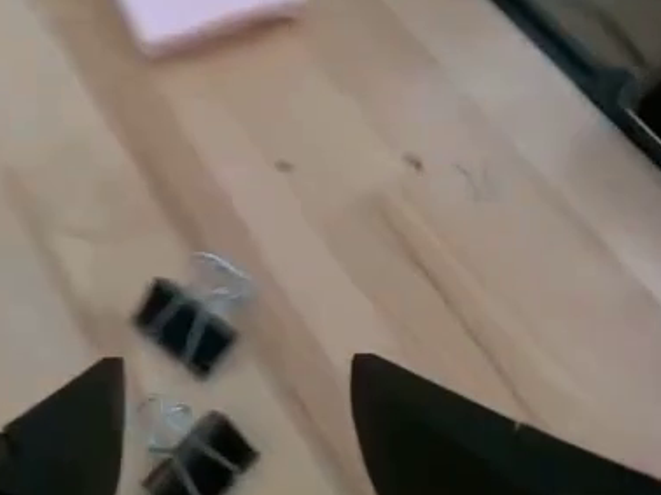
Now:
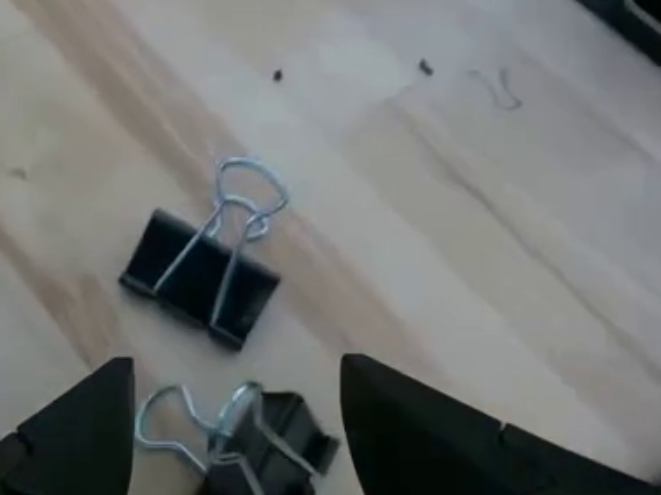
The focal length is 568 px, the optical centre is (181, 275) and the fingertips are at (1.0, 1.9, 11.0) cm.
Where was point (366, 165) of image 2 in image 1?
[340, 245]
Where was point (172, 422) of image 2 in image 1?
[150, 423]
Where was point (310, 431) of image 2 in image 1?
[237, 443]
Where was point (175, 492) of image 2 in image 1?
[142, 466]
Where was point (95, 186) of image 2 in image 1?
[128, 249]
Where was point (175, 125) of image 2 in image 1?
[195, 203]
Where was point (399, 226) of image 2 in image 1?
[354, 298]
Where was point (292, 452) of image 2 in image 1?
[220, 456]
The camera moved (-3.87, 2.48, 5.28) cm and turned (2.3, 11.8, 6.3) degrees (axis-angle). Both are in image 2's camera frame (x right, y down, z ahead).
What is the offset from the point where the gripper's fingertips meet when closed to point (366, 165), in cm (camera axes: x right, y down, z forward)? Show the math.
Match in image 1: (340, 245)
Lens distortion: small
Corrected for the turn = (340, 245) rotated by (-2.3, -11.8, -6.3) degrees = (216, 258)
Parallax in x = 216 - 366 = -150 px
Pixels from centre = 216 - 181 = 35 px
Depth = (focal length * move right - pixels from centre * move ahead) / parallax = (568 * (-3.87) - 35 * 5.28) / (-150) = (-2198.16 - 184.8) / (-150) = -2382.96 / (-150) = 15.9 cm
Right of the camera = (x - centre x) * depth / focal length = (366 - 181) * 15.9 / 568 = 5.2 cm
Down from the camera = (y - centre y) * depth / focal length = (165 - 275) * 15.9 / 568 = -3.1 cm
From the fingertips = (right, down, depth) - fingertips = (5.2, -3.1, 15.9) - (1.0, 1.9, 11.0) = (4.2, -5.0, 4.9) cm
Between the fingers? no
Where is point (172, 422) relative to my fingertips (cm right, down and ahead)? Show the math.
Match in image 1: (150, 423)
Lens distortion: small
Corrected for the turn = (150, 423) rotated by (-2.3, -11.8, -6.3) degrees = (48, 462)
Parallax in x = 48 - 172 = -124 px
Pixels from centre = 48 - 181 = -133 px
Depth = (focal length * move right - pixels from centre * move ahead) / parallax = (568 * (-3.87) - (-133) * 5.28) / (-124) = (-2198.16 - (-702.24)) / (-124) = -1495.92 / (-124) = 12.1 cm
Right of the camera = (x - centre x) * depth / focal length = (172 - 181) * 12.1 / 568 = -0.2 cm
Down from the camera = (y - centre y) * depth / focal length = (422 - 275) * 12.1 / 568 = 3.1 cm
From the fingertips = (right, down, depth) - fingertips = (-0.2, 3.1, 12.1) - (1.0, 1.9, 11.0) = (-1.2, 1.2, 1.1) cm
Between the fingers? maybe
